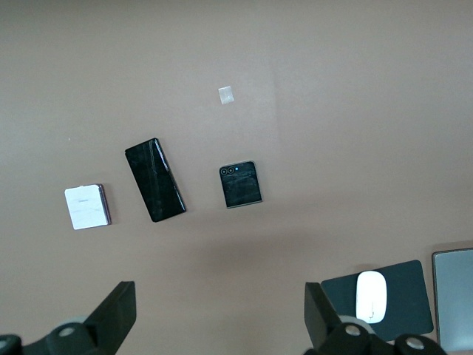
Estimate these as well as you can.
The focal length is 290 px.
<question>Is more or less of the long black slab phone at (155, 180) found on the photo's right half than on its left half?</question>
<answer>Less.</answer>
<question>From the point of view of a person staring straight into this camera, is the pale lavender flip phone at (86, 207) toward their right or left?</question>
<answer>Right.</answer>
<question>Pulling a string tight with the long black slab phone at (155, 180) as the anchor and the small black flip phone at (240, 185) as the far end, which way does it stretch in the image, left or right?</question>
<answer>Right.</answer>
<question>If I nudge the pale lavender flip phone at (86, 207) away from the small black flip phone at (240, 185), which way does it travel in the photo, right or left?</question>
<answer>Left.</answer>
